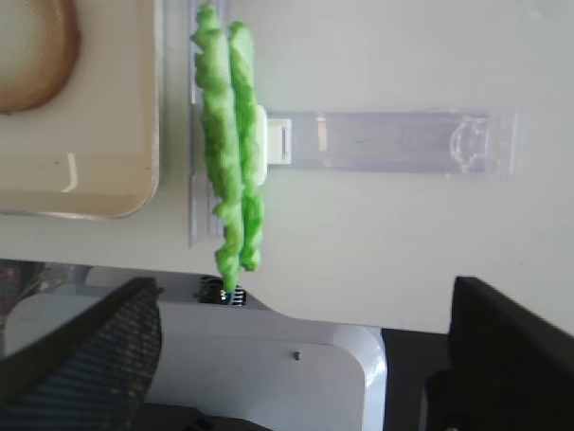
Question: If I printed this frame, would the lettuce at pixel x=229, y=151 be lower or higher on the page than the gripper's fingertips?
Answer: higher

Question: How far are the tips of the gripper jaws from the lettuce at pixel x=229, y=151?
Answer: about 0.061 metres

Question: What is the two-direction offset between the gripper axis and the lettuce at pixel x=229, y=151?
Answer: 0.025 metres to the left, 0.031 metres up

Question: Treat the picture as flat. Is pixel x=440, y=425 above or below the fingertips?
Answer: below

